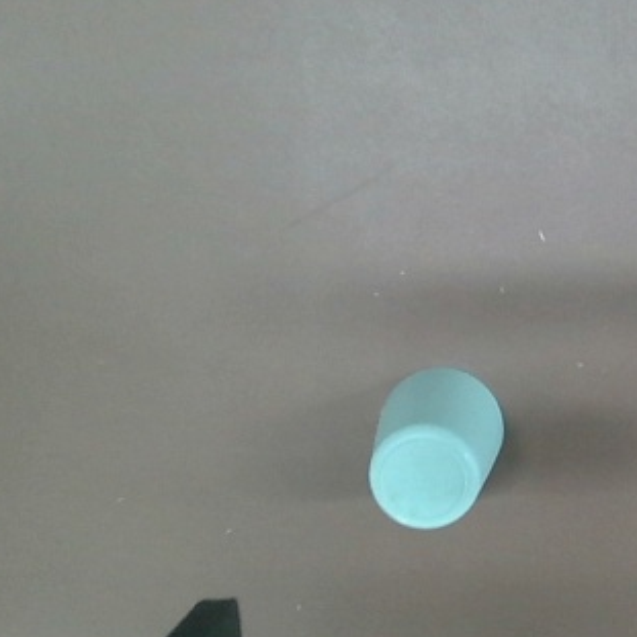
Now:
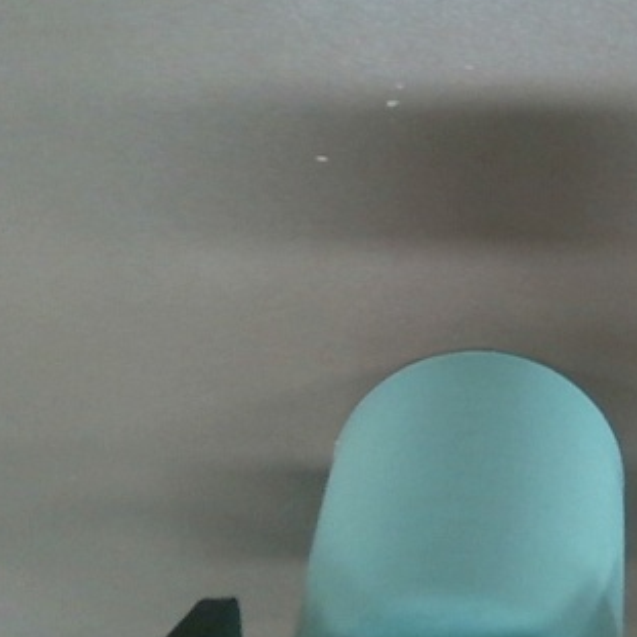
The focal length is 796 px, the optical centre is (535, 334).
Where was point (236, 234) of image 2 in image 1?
[341, 323]
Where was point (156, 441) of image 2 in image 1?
[306, 411]
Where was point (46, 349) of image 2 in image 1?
[264, 373]
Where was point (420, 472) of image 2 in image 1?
[413, 399]
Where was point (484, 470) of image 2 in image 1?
[435, 397]
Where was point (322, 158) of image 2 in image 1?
[374, 293]
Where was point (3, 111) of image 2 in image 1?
[256, 282]
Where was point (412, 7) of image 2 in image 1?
[406, 238]
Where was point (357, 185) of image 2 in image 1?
[387, 302]
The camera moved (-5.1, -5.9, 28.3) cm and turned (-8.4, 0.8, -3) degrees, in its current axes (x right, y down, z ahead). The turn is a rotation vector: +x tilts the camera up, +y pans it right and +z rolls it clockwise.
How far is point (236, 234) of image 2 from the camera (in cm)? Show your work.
In image 1: (341, 323)
Lens distortion: small
With the camera's turn undone = (341, 323) rotated by (8.4, -0.8, 3) degrees = (330, 194)
Disparity in x = 330 - 236 = 94 px
Pixels from centre = 330 - 535 = -205 px
Depth = (focal length * move right - pixels from centre * move ahead) / disparity = (796 * (-5.1) - (-205) * 28.3) / 94 = (-4059.6 - (-5801.5)) / 94 = 1741.9 / 94 = 18.5 cm
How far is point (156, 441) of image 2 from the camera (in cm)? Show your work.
In image 1: (306, 411)
Lens distortion: small
With the camera's turn undone = (306, 411) rotated by (8.4, -0.8, 3) degrees = (294, 282)
Disparity in y = 282 - 441 = -159 px
Pixels from centre = 282 - 334 = -52 px
Depth = (focal length * move down - pixels from centre * move ahead) / disparity = (796 * (-5.9) - (-52) * 28.3) / (-159) = (-4696.4 - (-1471.6)) / (-159) = -3224.8 / (-159) = 20.3 cm
